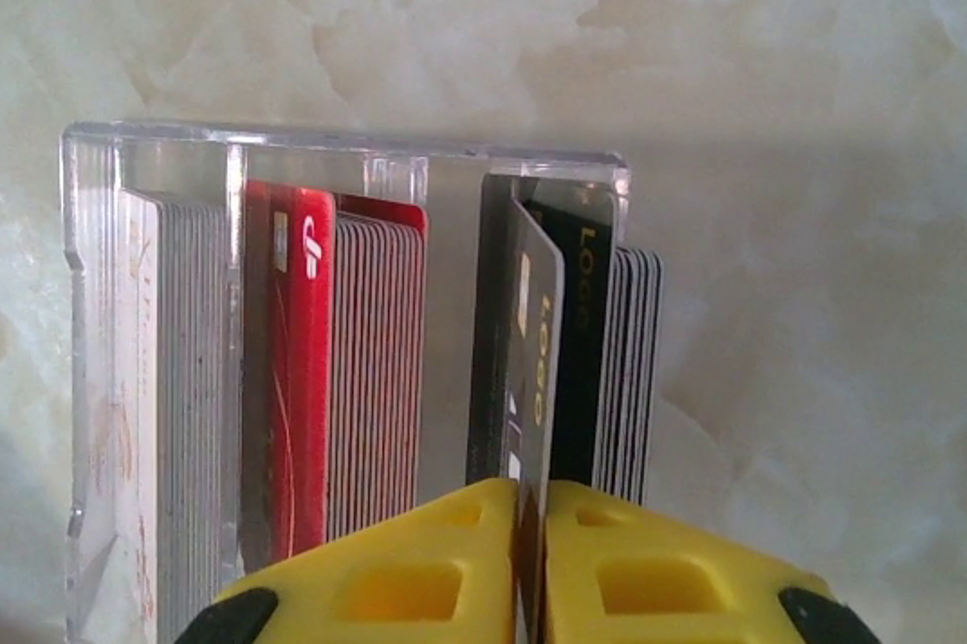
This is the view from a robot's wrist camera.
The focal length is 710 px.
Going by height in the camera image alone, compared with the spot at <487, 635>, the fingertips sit higher.
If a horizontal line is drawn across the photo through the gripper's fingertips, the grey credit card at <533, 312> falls above it.
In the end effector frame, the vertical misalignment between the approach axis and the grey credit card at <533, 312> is 2.4 cm up.
